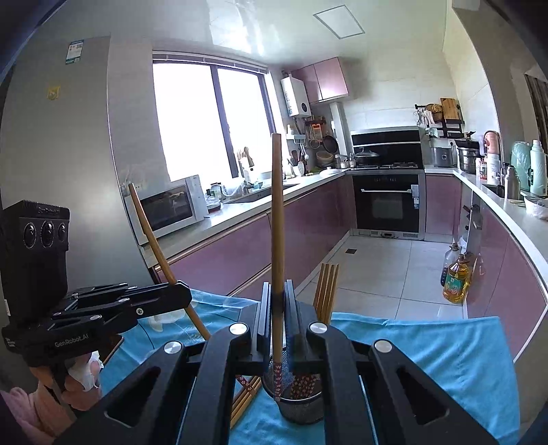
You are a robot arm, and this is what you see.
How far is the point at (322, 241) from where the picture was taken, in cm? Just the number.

188.6

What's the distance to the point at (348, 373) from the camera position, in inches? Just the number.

2.2

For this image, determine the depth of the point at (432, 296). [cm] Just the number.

120.1

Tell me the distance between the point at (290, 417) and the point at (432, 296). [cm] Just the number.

152.5

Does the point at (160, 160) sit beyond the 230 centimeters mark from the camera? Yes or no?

No

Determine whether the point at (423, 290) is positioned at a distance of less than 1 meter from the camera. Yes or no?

No

